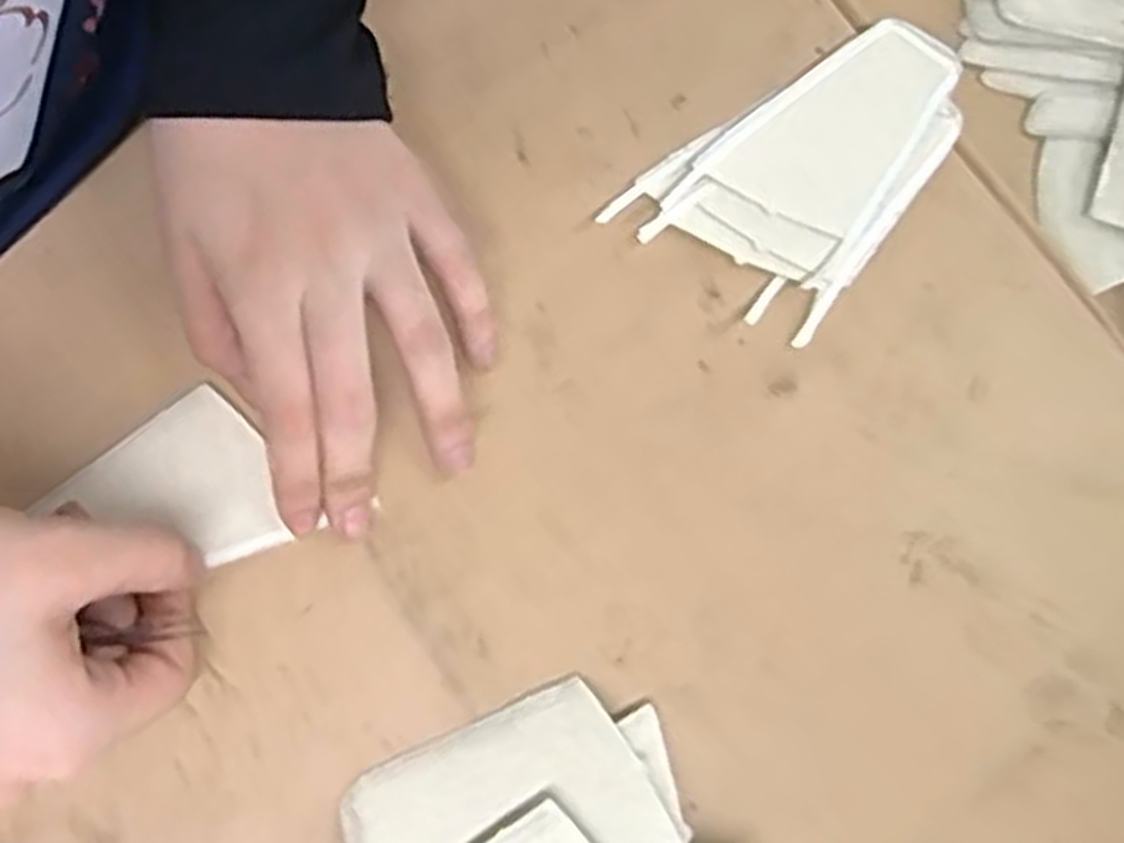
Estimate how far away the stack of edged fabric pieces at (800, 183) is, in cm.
37.6
